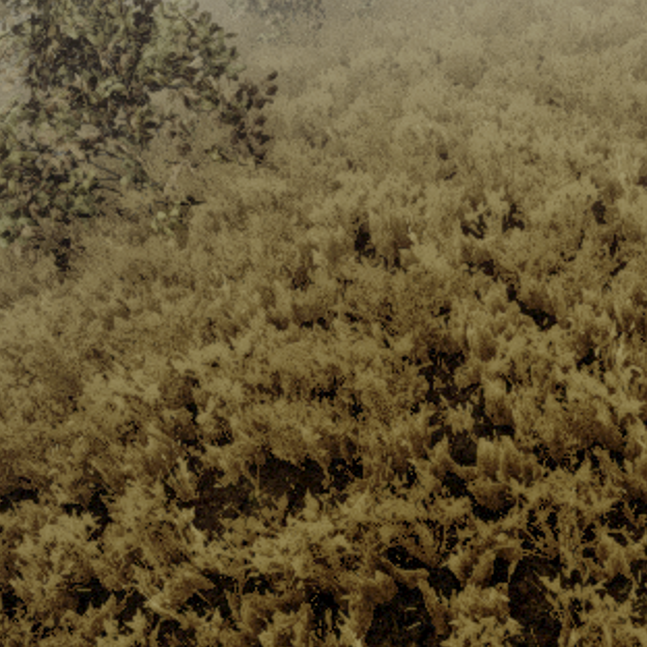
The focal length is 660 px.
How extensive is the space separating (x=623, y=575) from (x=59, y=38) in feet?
21.1

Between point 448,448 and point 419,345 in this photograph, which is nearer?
point 448,448

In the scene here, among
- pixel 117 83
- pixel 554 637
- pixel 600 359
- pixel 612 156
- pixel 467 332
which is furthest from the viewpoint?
pixel 117 83

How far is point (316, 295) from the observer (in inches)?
229

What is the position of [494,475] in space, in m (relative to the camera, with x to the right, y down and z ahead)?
(1.06, 0.91, 4.04)

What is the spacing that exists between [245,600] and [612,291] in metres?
3.12

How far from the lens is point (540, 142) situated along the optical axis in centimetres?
647

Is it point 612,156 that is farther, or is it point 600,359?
point 612,156

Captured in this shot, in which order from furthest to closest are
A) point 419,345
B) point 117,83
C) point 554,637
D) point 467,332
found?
point 117,83 > point 419,345 > point 467,332 > point 554,637

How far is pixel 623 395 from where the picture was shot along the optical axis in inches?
141

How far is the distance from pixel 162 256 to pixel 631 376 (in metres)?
4.45

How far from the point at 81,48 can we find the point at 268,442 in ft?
15.1

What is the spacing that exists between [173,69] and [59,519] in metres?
5.04

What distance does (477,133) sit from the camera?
646 centimetres

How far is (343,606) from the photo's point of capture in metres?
3.85

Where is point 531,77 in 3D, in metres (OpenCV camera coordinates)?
(2.49, -2.94, 7.36)

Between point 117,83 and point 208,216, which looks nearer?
point 117,83

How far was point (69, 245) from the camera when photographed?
790 centimetres

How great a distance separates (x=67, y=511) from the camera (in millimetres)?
5194

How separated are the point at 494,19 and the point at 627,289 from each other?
261 inches

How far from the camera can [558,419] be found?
3.91 meters

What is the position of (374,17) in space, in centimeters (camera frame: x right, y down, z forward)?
(102, -600, 1241)

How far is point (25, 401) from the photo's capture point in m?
5.55
